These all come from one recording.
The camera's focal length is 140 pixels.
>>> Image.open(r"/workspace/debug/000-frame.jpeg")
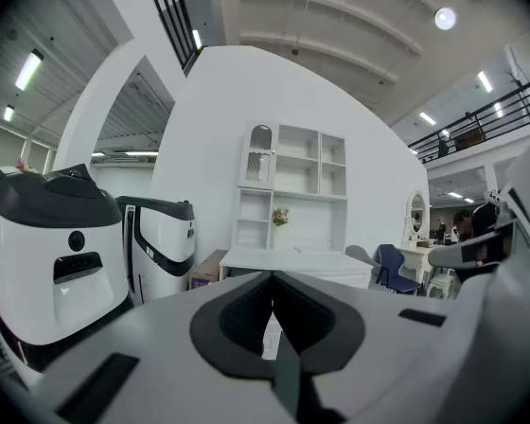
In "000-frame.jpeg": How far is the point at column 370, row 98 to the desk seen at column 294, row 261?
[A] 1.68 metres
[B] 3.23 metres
[B] 3.23 metres
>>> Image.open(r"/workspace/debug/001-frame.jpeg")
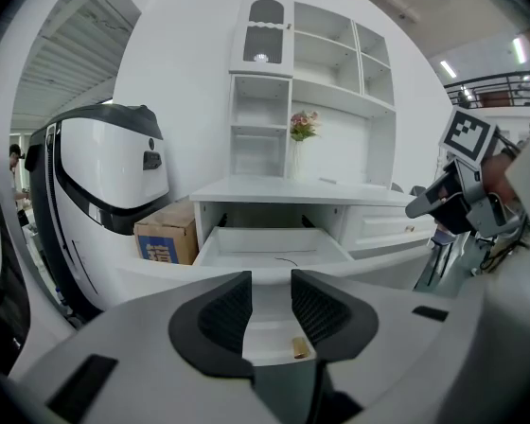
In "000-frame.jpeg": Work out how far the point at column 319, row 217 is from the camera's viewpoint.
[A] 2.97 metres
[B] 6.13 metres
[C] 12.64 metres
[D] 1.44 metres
[D] 1.44 metres
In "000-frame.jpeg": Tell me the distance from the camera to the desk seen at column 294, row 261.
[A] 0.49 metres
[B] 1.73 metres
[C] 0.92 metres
[C] 0.92 metres
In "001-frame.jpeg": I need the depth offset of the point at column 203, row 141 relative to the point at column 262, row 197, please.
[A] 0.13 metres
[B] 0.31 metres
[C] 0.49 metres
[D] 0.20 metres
[C] 0.49 metres
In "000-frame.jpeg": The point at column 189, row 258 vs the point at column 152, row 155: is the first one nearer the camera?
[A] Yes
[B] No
[A] Yes
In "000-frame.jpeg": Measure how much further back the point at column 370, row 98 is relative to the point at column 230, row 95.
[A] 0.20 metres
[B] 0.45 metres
[B] 0.45 metres
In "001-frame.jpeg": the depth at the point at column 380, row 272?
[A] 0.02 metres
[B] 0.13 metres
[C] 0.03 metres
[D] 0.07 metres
[B] 0.13 metres
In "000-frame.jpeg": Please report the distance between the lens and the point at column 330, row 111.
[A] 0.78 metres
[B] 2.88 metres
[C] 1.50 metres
[C] 1.50 metres
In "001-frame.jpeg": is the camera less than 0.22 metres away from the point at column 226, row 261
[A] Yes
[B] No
[B] No
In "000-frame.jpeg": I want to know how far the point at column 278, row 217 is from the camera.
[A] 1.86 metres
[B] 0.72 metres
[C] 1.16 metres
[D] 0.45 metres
[C] 1.16 metres
